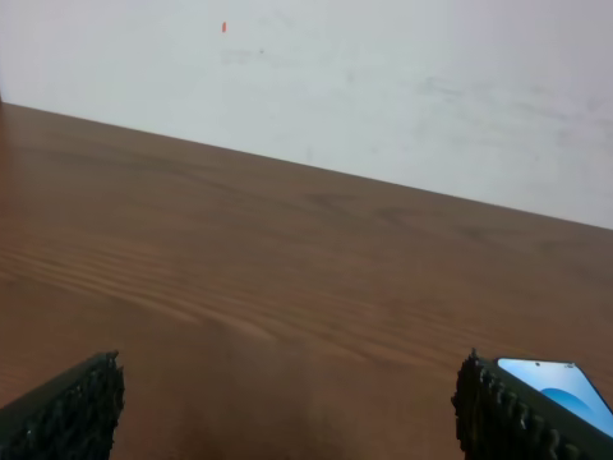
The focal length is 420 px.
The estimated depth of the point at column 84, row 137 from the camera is 595 millimetres.
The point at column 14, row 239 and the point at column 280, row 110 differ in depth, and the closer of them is the point at column 14, row 239.
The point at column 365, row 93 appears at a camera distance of 573 millimetres.
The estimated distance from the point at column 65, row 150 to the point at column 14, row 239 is 215 millimetres.
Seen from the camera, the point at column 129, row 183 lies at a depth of 502 millimetres.
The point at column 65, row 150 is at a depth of 548 millimetres.
